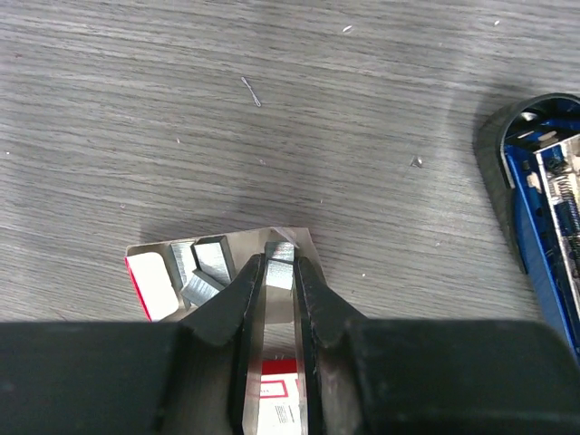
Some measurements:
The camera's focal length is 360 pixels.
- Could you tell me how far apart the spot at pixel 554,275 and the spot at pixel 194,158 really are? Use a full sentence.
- The vector from the spot at pixel 554,275 to the spot at pixel 194,158 has a length of 138 millimetres.
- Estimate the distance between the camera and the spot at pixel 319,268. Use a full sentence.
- The spot at pixel 319,268 sits 156 millimetres from the camera.
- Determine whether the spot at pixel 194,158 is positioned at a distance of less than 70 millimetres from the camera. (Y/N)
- N.
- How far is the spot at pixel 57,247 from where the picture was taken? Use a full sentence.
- The camera is separated from the spot at pixel 57,247 by 176 millimetres.
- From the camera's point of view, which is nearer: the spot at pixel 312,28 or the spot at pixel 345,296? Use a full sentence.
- Comparing how far the spot at pixel 312,28 and the spot at pixel 345,296 are from the camera, the nearer is the spot at pixel 312,28.
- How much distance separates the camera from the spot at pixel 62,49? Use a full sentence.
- The distance from the camera to the spot at pixel 62,49 is 141 millimetres.
